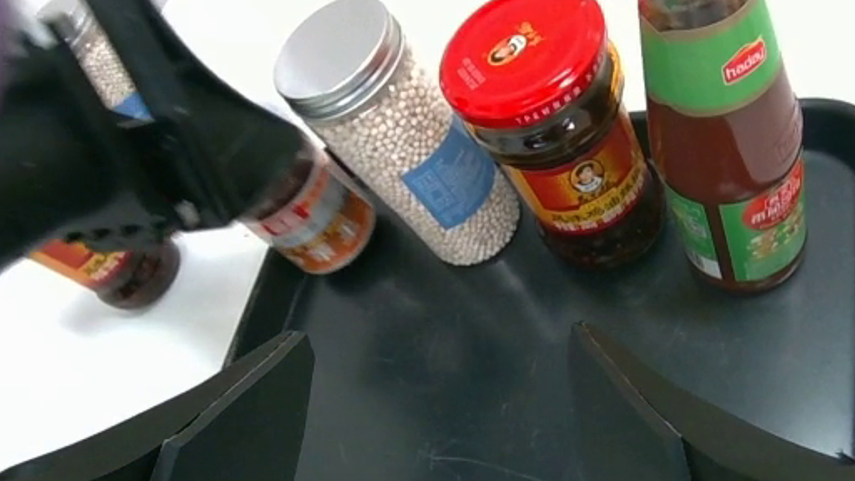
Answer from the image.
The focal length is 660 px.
My fingers vs the red-lidded jar at pixel <533, 77>: how far apart, left to right?
A. right: 3.2 centimeters
B. left: 3.2 centimeters
Answer: A
How far off are the gripper fingertips from the black tray at pixel <441, 468>?
A. 29.2 centimeters
B. 19.5 centimeters
Answer: B
